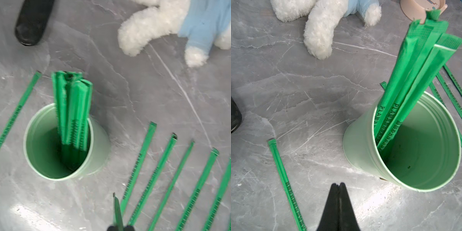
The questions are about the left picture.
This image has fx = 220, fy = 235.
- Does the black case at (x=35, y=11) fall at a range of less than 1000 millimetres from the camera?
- yes
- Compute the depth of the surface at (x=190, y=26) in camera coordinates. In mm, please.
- 404 millimetres
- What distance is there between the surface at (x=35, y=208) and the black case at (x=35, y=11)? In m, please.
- 0.41 metres
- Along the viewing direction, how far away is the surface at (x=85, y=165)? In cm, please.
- 32 centimetres
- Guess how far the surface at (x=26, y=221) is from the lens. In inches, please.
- 18 inches
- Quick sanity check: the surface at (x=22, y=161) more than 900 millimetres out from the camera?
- no
